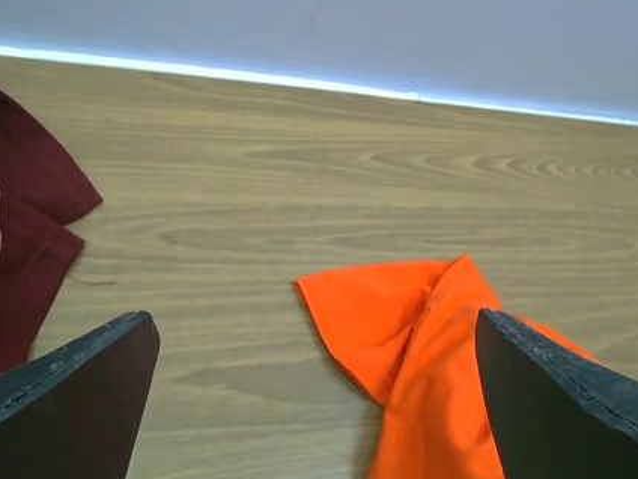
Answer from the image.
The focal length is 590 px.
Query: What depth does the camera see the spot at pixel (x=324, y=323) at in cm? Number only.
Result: 37.0
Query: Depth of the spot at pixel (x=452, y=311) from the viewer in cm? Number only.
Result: 37.3
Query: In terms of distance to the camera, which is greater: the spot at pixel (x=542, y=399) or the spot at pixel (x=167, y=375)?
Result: spot at pixel (x=167, y=375)
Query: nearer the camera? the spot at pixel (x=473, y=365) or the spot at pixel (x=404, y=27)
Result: spot at pixel (x=473, y=365)
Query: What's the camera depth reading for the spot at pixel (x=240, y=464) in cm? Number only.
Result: 31.8
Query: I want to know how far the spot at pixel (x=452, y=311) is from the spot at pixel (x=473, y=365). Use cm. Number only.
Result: 5.7
